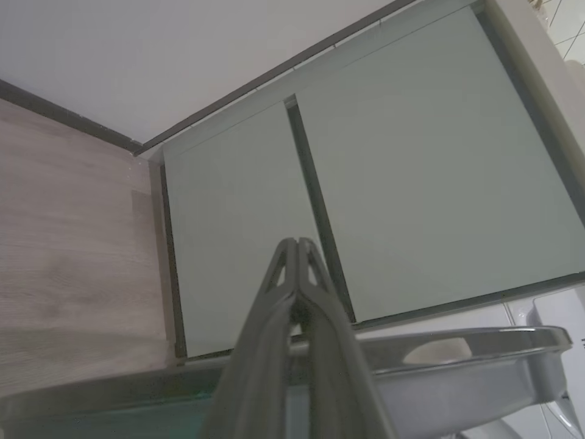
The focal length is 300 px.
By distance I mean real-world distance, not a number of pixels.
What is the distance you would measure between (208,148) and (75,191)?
0.321 meters

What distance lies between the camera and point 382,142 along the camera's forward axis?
0.551m

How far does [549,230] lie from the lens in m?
0.418

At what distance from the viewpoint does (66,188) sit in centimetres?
68.7

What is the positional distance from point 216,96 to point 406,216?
0.557 meters

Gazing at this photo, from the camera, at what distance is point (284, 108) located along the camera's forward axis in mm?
671

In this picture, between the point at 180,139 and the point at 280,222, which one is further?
the point at 180,139

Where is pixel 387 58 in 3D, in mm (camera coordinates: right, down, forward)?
(188, -319, 574)

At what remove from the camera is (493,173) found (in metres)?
0.464

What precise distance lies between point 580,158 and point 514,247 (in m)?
0.158

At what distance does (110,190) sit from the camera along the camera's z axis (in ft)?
2.599

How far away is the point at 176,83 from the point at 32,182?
0.371m

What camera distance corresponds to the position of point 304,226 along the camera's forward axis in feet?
1.956

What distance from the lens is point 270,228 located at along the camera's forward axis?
2.068ft

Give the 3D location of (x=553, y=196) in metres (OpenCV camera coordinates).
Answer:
(0.388, -0.034, 0.422)

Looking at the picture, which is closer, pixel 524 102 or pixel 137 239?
pixel 524 102

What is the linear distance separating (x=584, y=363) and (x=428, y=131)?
418 millimetres

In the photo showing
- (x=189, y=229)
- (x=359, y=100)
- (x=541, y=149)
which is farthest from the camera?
(x=189, y=229)

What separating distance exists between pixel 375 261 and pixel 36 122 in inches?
31.12

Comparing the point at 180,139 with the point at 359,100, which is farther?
the point at 180,139

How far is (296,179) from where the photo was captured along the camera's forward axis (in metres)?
0.624

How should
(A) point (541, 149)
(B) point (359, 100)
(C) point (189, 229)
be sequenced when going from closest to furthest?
(A) point (541, 149), (B) point (359, 100), (C) point (189, 229)

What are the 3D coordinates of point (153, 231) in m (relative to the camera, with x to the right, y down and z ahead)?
(-0.402, 0.036, 0.879)
